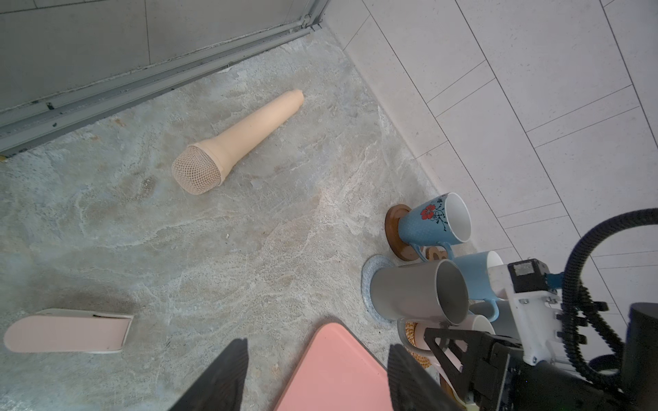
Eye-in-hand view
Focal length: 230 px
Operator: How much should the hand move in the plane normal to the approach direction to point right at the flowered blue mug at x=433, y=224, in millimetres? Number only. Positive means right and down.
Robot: [195, 93]
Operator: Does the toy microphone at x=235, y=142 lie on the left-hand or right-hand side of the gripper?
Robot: left
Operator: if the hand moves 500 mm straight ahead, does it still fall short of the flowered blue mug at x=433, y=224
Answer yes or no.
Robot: no
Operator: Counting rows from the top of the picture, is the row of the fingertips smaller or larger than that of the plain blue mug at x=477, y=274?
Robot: larger
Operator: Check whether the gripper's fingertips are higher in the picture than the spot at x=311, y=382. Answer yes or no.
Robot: yes
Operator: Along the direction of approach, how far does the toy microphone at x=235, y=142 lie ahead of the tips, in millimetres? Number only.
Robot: 226
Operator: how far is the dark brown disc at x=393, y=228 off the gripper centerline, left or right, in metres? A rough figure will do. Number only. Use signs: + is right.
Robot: 0.15
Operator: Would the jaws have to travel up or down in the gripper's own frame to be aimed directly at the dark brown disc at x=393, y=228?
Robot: down
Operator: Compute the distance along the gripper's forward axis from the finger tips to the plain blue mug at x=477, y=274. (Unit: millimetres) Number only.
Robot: 264
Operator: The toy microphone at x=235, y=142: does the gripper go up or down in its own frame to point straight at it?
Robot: up
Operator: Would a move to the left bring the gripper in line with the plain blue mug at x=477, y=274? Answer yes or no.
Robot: no
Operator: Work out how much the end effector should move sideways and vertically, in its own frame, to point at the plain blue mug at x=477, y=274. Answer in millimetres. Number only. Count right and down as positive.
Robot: [291, 182]
